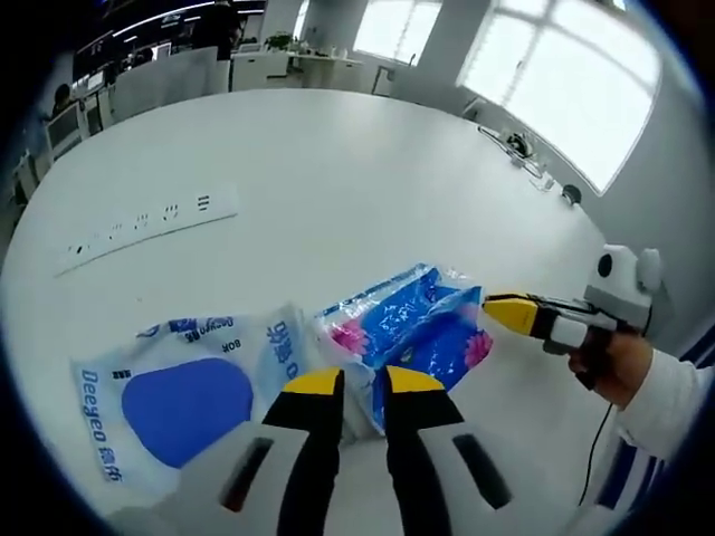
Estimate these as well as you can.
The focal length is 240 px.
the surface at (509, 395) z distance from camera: 6.7 in.
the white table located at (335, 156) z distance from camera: 13.0 in.
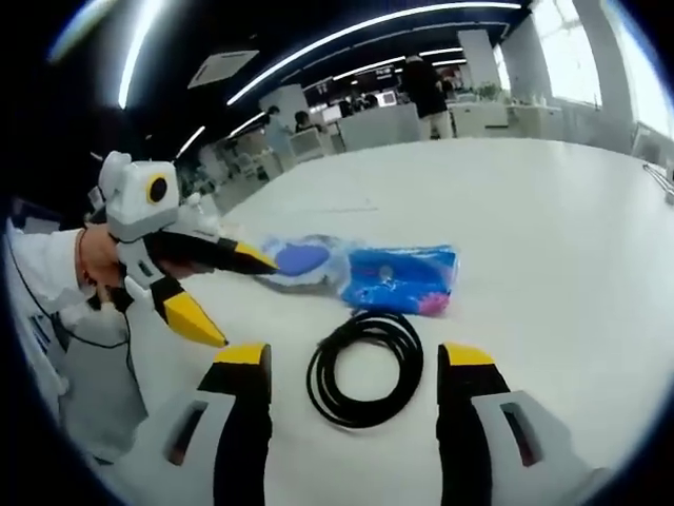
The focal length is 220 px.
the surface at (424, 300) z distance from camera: 8.8 in.
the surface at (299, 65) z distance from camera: 153.5 in.
